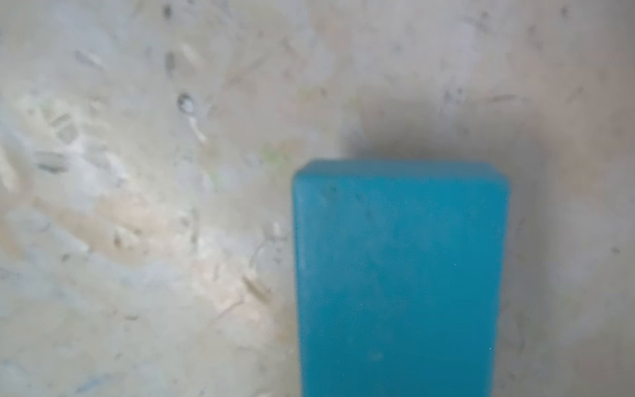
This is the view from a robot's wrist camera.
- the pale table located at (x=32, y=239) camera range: 9.6 centimeters
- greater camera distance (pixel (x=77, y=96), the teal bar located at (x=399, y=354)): pixel (x=77, y=96)
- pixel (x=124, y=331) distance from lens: 9.7 centimeters
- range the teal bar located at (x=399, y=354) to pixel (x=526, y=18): 5.3 centimeters
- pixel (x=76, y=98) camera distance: 8.8 centimeters
